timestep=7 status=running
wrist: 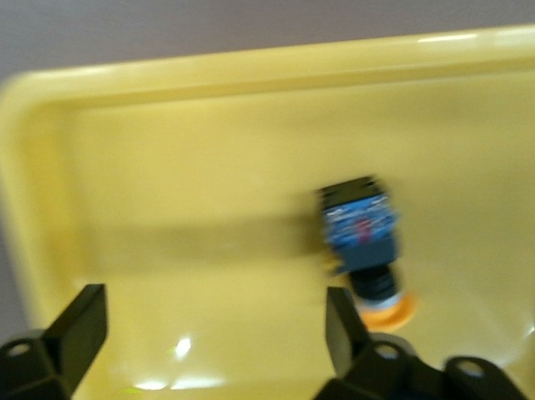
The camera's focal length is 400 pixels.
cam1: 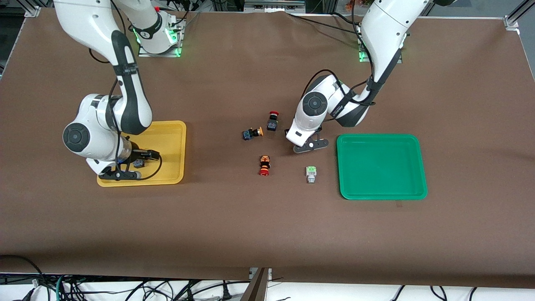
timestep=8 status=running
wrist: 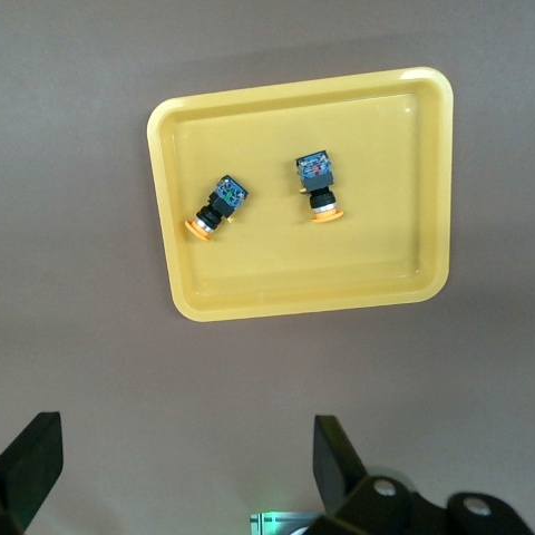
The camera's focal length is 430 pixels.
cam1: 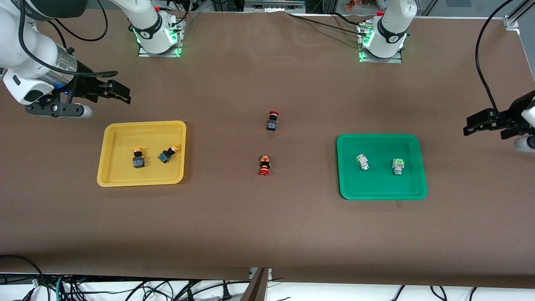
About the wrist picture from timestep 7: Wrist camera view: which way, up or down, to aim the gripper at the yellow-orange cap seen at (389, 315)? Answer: Down.
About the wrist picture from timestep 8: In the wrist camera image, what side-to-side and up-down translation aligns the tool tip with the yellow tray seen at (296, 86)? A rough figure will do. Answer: 0.09m to the right; 0.22m up.
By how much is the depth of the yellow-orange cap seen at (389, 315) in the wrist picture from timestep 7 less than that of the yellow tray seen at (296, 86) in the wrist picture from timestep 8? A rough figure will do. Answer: 0.24m.
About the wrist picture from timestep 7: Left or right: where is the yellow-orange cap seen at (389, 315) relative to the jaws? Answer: Right.
